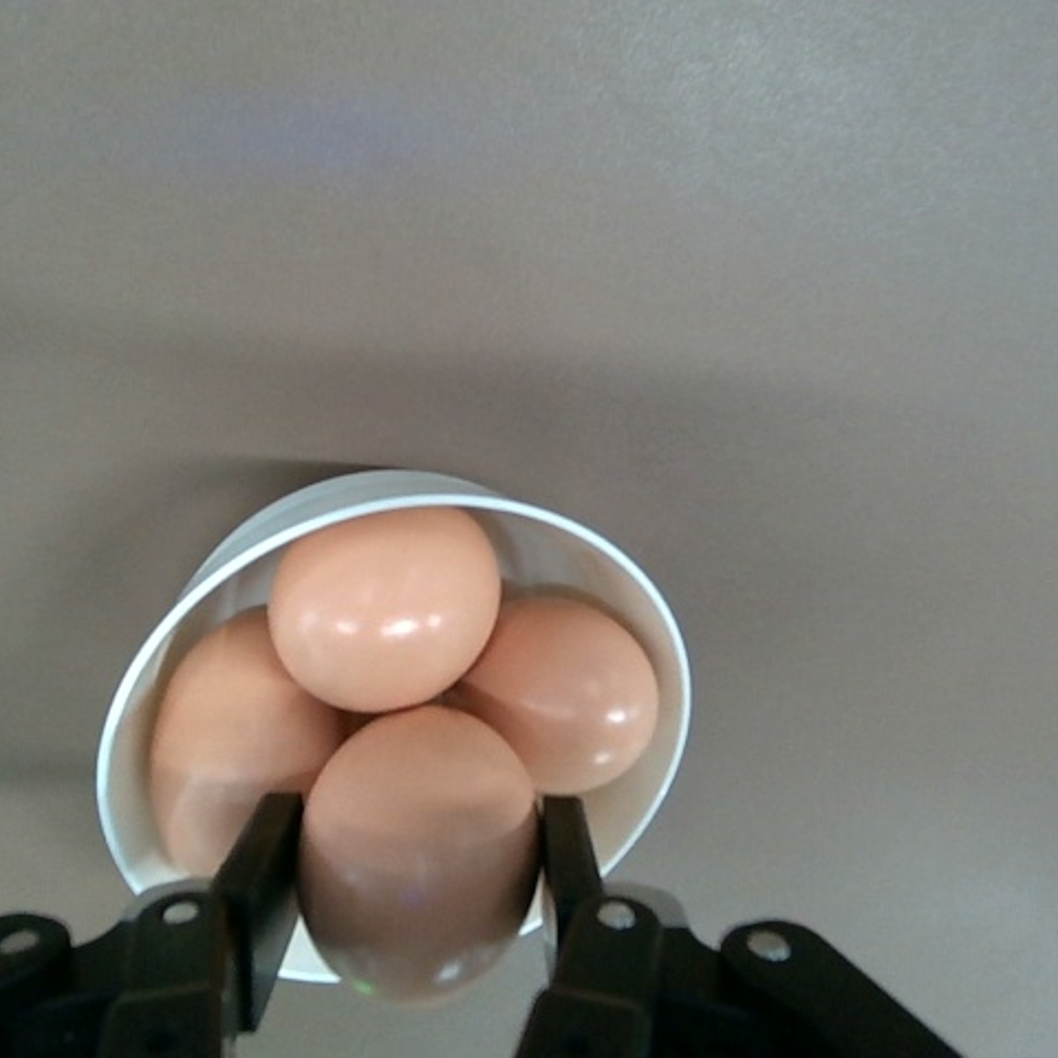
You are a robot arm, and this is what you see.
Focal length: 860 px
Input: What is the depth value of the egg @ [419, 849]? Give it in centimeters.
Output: 13.0 cm
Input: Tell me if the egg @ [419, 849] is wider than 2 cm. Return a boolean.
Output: true
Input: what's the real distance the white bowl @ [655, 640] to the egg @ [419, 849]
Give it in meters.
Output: 0.067 m
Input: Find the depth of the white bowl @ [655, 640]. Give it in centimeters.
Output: 17.2 cm
